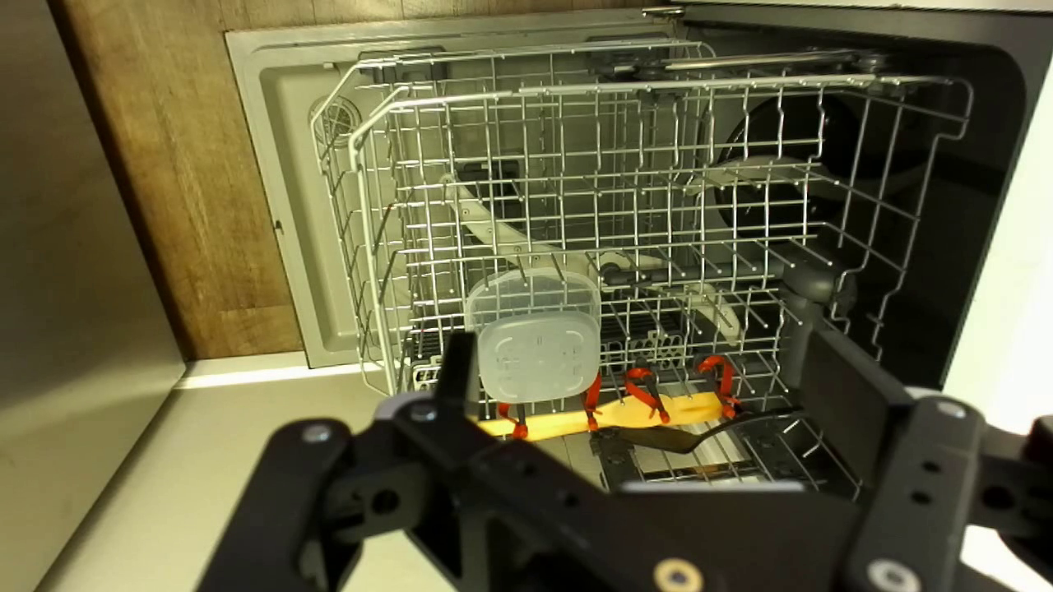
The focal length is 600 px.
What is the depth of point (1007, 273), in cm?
43.1
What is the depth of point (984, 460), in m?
0.110
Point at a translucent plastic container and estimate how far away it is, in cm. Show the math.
Position in the image: (531, 313)
Edges: (533, 269), (533, 401)
Size in the image = 401 - 269 = 132 px
True size ≈ 15.6 cm
Distance = focal length * true size / size in the image = 600 * 15.6 / 132 = 70.9 cm
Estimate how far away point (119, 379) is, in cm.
107.7
